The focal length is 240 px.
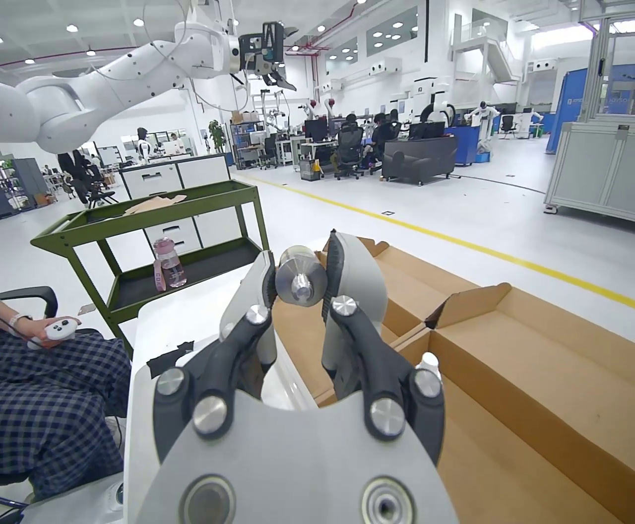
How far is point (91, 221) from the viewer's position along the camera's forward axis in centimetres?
88.2

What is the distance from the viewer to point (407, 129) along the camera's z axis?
12.222 feet

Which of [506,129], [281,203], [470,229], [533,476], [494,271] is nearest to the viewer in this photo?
[533,476]

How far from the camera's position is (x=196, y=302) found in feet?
1.990

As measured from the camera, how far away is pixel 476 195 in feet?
9.308

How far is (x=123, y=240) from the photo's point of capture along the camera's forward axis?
2.824 meters

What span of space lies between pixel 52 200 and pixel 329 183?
5.405 metres

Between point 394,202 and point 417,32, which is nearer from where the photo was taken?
point 394,202

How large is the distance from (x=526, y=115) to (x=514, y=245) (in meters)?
5.415

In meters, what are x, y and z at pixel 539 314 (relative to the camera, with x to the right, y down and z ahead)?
(0.423, 0.111, 0.396)

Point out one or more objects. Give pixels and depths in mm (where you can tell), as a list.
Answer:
- green cart (154,220): 782 mm
- cylinder (300,281)

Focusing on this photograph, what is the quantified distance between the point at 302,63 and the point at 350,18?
1411mm

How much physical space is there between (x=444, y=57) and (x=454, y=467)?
6002 mm

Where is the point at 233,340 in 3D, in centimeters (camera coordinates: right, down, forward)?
(-2.4, 2.9, 7.9)

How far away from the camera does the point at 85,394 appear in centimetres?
52.6

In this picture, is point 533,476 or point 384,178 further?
point 384,178

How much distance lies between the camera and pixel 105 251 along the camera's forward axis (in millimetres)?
1056

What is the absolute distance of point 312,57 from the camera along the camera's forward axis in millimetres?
5628
